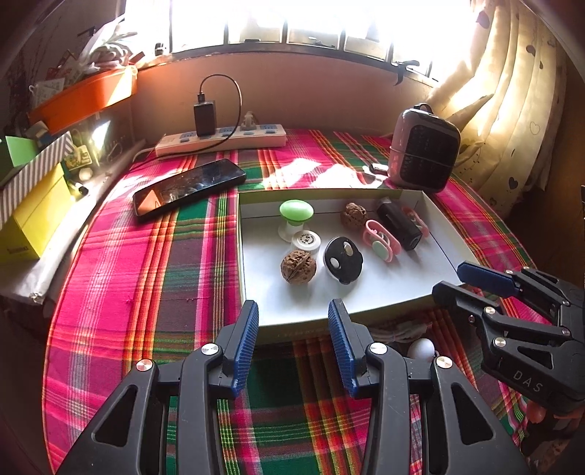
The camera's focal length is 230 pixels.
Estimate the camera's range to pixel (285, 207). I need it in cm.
about 21.4 cm
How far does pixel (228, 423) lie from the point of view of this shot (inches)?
about 4.5 in
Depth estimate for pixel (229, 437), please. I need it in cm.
about 10.6 cm
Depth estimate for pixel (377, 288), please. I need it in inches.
about 7.7 in
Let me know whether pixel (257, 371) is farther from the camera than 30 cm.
no
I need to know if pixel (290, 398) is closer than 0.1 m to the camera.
no
